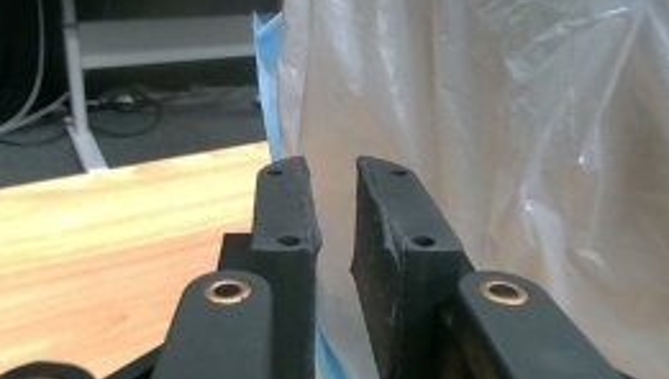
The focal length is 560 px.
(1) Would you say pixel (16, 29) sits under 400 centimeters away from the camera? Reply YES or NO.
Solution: YES
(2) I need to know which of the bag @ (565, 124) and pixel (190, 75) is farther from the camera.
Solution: pixel (190, 75)
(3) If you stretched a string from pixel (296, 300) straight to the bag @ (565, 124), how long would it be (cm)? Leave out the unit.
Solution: 5.9
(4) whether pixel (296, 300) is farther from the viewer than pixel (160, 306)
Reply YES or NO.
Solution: NO
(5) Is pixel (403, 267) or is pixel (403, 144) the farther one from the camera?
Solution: pixel (403, 144)
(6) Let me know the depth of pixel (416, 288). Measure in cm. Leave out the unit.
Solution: 8.1
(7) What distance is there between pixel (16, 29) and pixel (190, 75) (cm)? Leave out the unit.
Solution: 66.2
